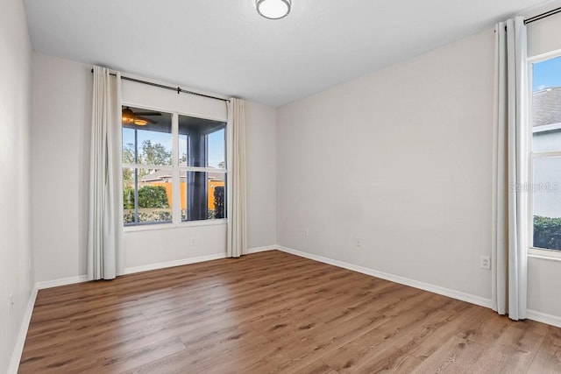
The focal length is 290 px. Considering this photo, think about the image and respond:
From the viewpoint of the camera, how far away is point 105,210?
3.74 m

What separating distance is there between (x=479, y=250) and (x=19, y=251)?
419 centimetres

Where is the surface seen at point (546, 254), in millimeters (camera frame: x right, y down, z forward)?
(2390, 606, 2588)

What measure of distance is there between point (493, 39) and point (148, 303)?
14.4ft

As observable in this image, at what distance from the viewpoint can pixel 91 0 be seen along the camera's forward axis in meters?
2.50

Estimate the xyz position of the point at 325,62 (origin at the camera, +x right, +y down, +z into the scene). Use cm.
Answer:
(58, -160, 371)

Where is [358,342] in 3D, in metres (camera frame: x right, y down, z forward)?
(0.60, 1.20, 2.22)

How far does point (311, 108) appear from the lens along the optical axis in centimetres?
497

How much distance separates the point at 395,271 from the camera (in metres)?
3.68

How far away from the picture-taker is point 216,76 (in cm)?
418

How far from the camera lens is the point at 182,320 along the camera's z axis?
2.59m

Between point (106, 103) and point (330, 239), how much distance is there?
3.72 meters

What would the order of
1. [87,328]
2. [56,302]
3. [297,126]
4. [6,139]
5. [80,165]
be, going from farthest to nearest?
[297,126] > [80,165] > [56,302] > [87,328] > [6,139]

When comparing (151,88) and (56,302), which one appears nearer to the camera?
(56,302)

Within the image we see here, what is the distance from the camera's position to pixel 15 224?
2143 millimetres

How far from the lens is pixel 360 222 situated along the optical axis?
413cm

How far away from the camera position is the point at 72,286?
3.47 meters

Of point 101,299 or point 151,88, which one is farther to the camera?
point 151,88

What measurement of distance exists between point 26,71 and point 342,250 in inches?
171

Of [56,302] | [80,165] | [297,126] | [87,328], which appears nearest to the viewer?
[87,328]

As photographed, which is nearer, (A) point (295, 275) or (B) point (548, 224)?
(B) point (548, 224)

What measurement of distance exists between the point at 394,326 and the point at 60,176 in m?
4.07

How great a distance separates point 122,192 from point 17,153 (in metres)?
1.64
